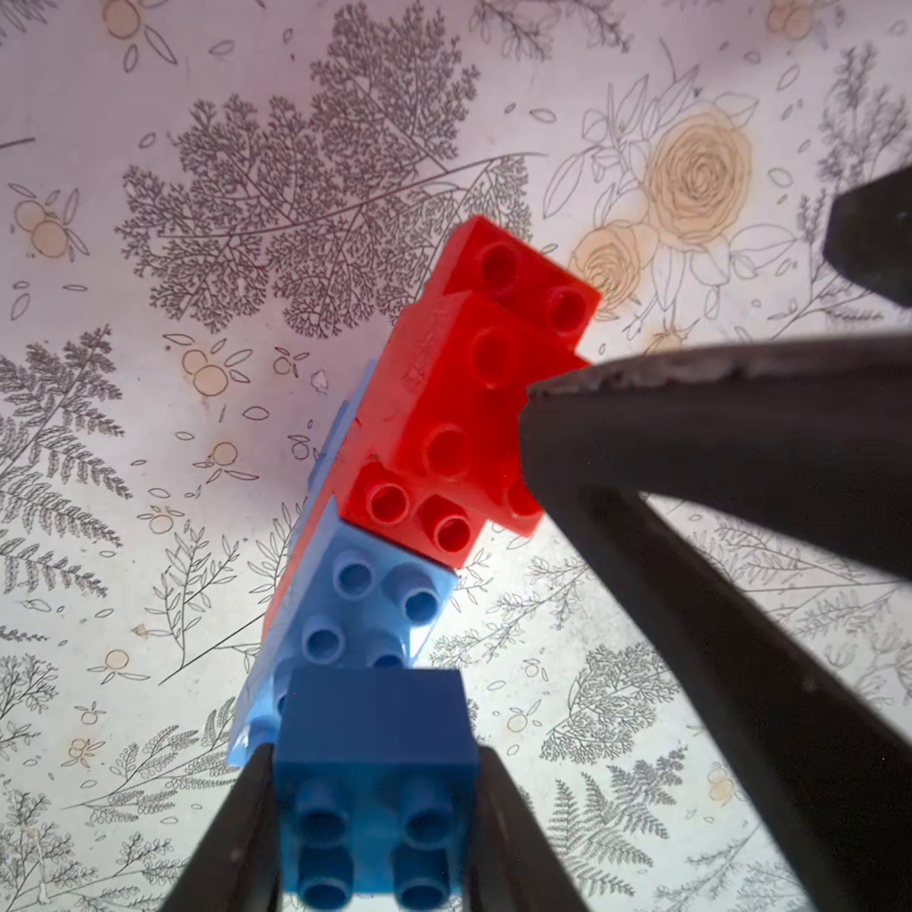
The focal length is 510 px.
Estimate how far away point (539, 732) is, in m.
0.22
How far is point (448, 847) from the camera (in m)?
0.08
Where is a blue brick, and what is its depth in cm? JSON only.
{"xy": [378, 761], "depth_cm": 7.5}
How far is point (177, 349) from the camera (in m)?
0.16
